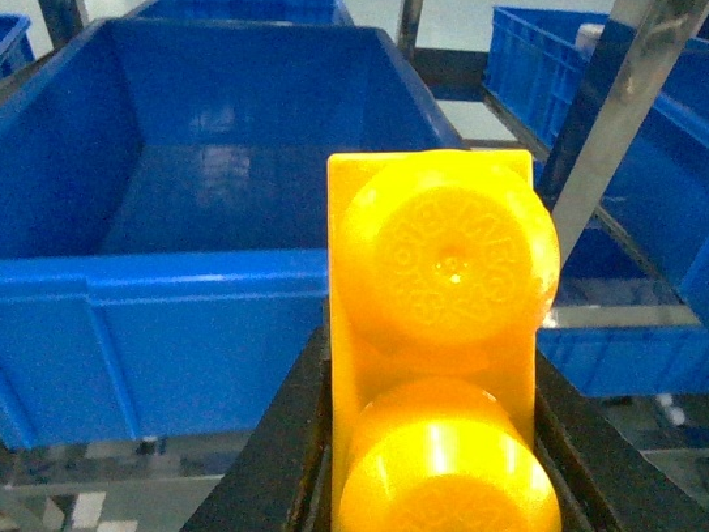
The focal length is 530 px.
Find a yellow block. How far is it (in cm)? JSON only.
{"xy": [440, 336], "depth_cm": 6.7}
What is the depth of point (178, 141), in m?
0.72
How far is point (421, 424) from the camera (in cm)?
6.6
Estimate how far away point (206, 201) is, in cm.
63.8
